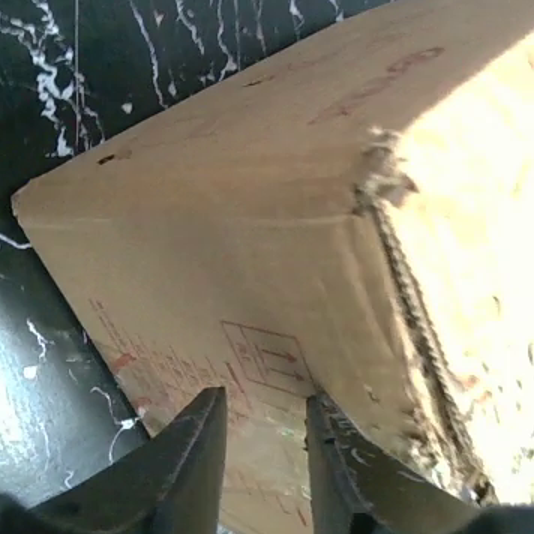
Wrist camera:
forward gap from the gripper tips along the tool axis to the cardboard at pixel (488, 267)	1.5cm
the cardboard at pixel (488, 267) side relative to gripper (left/right)	Right
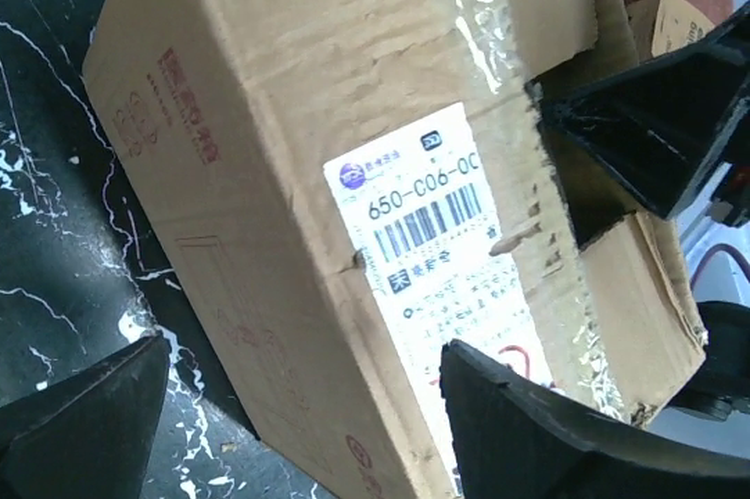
forward gap from the gripper tips along the tool axis to the white label at pixel (412, 191)	5.2cm
the white label at pixel (412, 191) side relative to gripper (left/right)	Right
